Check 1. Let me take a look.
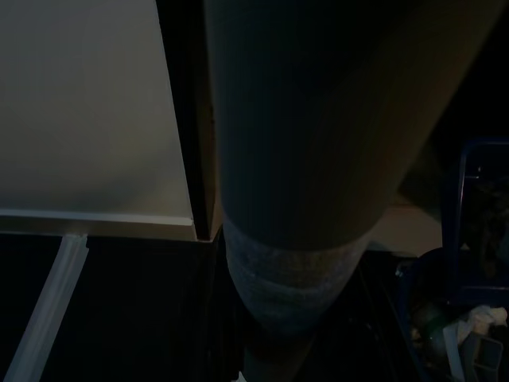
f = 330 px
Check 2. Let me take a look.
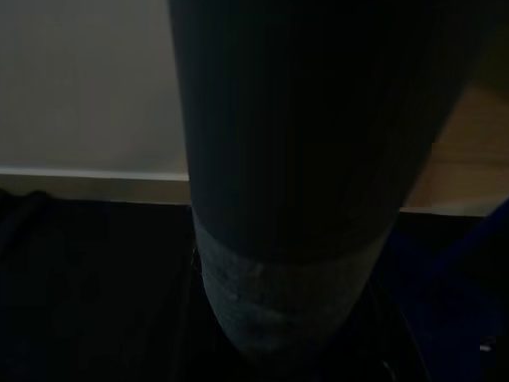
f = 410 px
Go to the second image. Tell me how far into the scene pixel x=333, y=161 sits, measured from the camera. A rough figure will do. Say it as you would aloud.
five centimetres

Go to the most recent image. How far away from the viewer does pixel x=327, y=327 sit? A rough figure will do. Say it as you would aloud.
six centimetres

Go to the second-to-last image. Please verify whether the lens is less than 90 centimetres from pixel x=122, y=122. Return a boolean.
true

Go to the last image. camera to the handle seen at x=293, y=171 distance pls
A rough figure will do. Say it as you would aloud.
five centimetres

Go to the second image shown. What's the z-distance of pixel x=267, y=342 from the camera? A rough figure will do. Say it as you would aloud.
six centimetres

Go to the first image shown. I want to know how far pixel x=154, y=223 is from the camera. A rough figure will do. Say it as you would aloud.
eighty-one centimetres

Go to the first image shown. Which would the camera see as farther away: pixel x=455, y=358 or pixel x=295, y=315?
pixel x=455, y=358

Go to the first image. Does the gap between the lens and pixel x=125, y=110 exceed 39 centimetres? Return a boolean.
true

